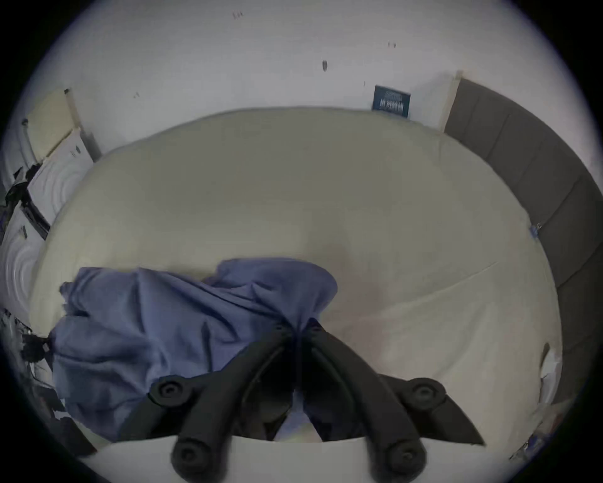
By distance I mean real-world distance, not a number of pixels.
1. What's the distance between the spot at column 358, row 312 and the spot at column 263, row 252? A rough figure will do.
roughly 13 cm
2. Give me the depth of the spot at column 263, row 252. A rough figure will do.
roughly 21 cm
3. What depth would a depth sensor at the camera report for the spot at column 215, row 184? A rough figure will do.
roughly 29 cm
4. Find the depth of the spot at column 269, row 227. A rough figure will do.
roughly 23 cm
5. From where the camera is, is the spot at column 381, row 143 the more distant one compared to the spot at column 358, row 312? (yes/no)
yes
